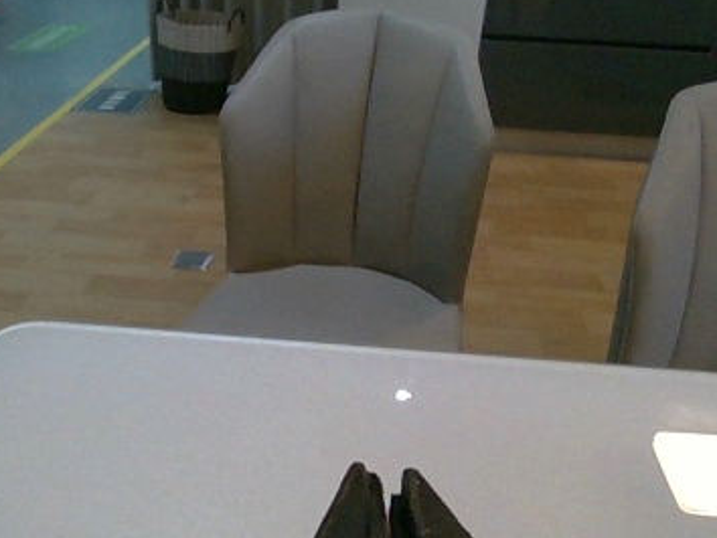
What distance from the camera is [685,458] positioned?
66.8cm

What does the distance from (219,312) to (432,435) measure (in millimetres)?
660

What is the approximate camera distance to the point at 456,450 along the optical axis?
0.663m

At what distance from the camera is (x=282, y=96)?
4.023ft

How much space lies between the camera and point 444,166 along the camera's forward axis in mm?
1218

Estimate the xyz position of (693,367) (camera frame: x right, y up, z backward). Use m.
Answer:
(0.505, -0.150, -1.242)

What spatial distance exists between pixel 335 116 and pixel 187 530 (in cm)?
81.0

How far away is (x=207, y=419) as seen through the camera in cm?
68.0

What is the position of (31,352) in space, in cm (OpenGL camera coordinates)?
(-31.5, -8.1, -75.6)

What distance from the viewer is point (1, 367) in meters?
0.729

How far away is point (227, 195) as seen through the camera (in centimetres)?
127.3

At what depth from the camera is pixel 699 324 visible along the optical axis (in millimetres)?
1216

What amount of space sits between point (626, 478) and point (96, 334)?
0.506 meters

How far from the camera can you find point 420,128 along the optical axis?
1239 millimetres

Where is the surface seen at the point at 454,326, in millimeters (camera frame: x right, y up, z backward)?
(148, -91, -1271)
